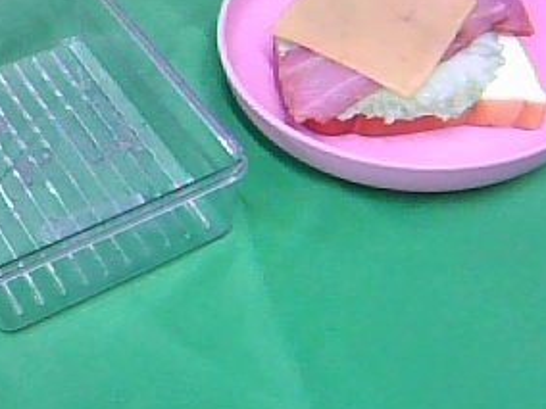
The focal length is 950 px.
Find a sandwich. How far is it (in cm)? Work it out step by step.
Pixel: (383, 48)
Edge pixels: (275, 47), (523, 47)
Span in pixels = 523 - 275 = 248 px
True span ~ 13.2 cm
Depth = focal length * true span / span in pixels = 950 * 13.2 / 248 = 50.6 cm
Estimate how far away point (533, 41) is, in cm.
52.8
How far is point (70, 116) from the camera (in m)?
0.511
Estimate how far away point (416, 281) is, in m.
0.441
